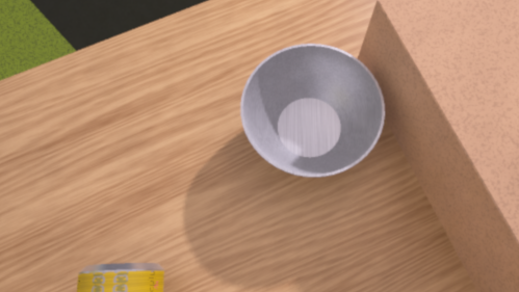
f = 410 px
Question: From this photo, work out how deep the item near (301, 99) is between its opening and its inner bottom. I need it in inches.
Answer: 1.6 in

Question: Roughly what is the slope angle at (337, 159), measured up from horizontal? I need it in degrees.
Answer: 54°

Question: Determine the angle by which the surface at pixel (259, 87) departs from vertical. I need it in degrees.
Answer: 26°

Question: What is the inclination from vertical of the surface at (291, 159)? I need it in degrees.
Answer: 39°

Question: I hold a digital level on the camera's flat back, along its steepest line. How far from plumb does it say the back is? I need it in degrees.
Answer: 72°

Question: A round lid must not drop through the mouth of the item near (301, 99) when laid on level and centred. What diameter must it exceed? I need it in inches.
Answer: 3.9 in

